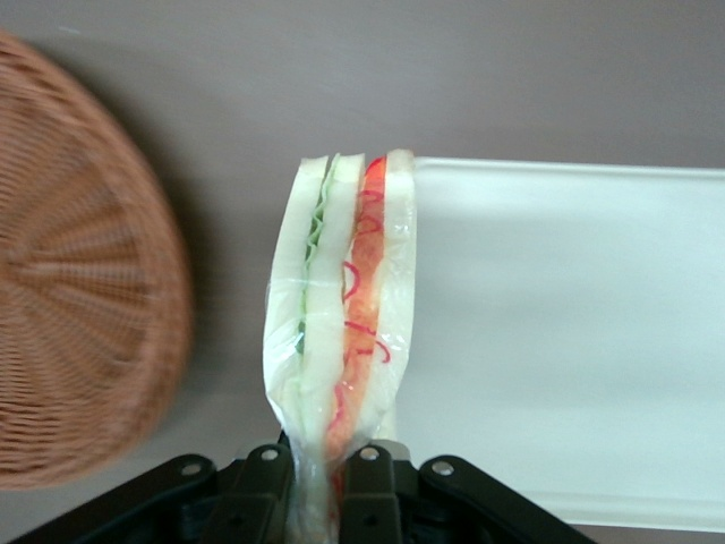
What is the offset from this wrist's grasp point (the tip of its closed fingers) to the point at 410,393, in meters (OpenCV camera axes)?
(0.045, 0.031, 0.154)

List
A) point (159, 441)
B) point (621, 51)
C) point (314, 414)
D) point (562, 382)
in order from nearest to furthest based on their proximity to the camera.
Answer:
point (314, 414)
point (621, 51)
point (562, 382)
point (159, 441)

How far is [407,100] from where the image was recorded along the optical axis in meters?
0.263

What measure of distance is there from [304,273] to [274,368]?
0.032m

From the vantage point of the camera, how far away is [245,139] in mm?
271

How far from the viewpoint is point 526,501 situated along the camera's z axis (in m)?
0.097

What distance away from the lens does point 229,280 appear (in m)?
0.296

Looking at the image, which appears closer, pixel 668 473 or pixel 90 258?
pixel 90 258

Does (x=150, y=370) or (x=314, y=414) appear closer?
(x=314, y=414)

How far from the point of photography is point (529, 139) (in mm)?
267

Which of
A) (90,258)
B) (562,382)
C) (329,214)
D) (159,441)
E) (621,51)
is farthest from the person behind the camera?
(159,441)

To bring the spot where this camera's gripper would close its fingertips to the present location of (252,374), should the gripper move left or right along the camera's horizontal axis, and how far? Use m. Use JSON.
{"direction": "left", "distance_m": 0.070}

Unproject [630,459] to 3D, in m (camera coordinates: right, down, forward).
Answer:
(0.198, 0.136, 0.326)

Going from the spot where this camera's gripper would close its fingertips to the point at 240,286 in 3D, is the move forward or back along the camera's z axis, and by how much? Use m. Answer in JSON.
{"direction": "forward", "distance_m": 0.133}

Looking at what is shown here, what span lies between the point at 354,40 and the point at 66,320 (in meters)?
0.262

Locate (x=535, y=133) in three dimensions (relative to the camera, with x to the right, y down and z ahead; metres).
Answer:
(0.103, -0.088, 0.266)

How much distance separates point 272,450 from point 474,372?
0.722 ft

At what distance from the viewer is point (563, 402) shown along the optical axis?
0.315 meters

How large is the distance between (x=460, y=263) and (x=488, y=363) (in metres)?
0.076

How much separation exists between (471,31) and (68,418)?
370 millimetres

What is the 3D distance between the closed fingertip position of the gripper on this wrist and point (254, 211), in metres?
0.164

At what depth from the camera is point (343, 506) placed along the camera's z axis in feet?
0.294

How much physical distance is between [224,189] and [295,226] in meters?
0.148

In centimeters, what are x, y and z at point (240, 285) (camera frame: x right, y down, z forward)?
(-8.4, 0.5, 29.7)

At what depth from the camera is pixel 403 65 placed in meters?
0.258

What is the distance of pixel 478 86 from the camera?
26.0 cm

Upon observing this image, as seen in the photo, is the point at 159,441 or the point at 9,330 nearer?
the point at 9,330
